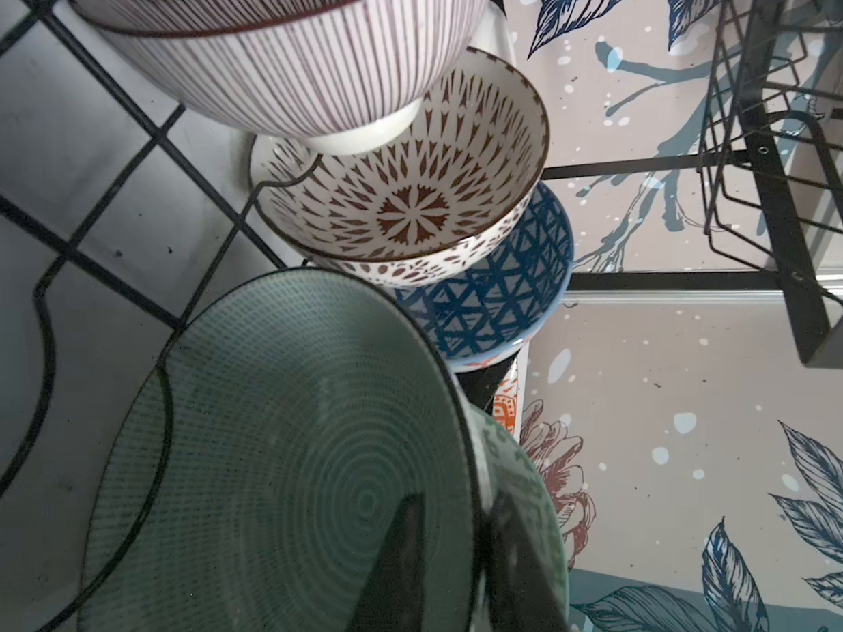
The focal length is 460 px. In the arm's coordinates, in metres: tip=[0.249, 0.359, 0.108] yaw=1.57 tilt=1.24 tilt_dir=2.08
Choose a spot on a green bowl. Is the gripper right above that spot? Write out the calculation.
Green bowl: at (284, 454)
Spot straight below the gripper: (155, 456)
Error right in the picture ≈ 0.018 m
Error up in the picture ≈ -0.002 m
Picture right, in the arm's axes = (cos(yaw), sin(yaw)) = (cos(1.57), sin(1.57)) = (0.001, 1.000)
Picture up, in the arm's axes = (-sin(yaw), cos(yaw)) = (-1.000, 0.001)
Move = error right × picture right + error up × picture up = 0.018 × (0.001, 1.000) + (-0.002) × (-1.000, 0.001) = (0.002, 0.018) m
Goal = tip + move = (0.249, 0.359) + (0.002, 0.018) = (0.251, 0.377) m
Distance to move = √(0.002² + 0.018²) = 0.018 m
Lined up (within 0.02 m)? 0.018 < 0.02, so yes
